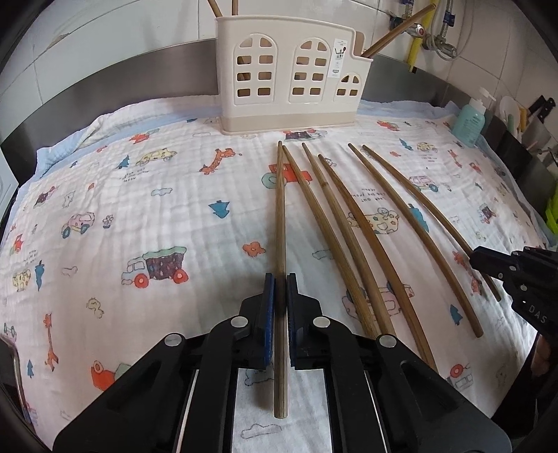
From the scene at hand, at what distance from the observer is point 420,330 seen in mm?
109

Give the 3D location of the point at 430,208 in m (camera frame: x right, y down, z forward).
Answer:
(0.151, -0.017, 0.180)

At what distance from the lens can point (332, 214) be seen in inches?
6.61

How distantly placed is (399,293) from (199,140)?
246 mm

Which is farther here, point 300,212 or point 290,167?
point 290,167

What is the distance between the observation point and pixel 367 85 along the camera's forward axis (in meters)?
0.350

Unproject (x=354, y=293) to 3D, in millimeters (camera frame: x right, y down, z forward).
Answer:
(46, 43, 126)

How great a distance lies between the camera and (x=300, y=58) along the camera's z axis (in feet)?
0.574

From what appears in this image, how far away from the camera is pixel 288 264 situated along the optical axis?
0.457 ft

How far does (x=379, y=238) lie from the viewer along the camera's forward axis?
15.6 centimetres

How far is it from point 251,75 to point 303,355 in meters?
0.236

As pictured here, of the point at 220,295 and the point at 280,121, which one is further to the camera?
the point at 280,121

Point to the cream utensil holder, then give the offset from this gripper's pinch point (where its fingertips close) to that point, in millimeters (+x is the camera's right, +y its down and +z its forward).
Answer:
(289, 73), offset (9, -198, 58)

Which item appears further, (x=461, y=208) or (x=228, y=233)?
(x=461, y=208)

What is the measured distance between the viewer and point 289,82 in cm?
19.8

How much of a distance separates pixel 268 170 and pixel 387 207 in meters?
0.115

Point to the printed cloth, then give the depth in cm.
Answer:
(105,195), 16.3 cm

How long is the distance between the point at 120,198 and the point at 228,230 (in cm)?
11.9

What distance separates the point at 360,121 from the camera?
0.290m
